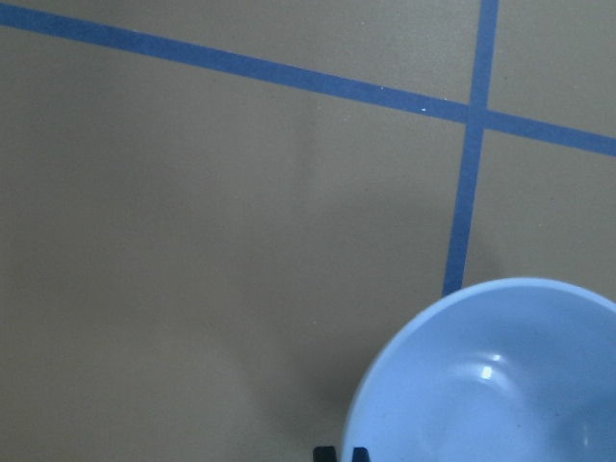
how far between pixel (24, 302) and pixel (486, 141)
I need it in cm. Around 23 centimeters, point to point.
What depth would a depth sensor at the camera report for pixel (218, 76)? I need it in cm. About 21 centimeters.
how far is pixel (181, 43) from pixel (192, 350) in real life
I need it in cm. Estimated: 14 centimeters.
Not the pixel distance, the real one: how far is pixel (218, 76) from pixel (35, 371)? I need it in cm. Around 16 centimeters, point to point.
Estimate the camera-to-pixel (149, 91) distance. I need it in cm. I'd say 21 centimeters.
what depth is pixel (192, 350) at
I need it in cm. Depth: 21 centimeters.
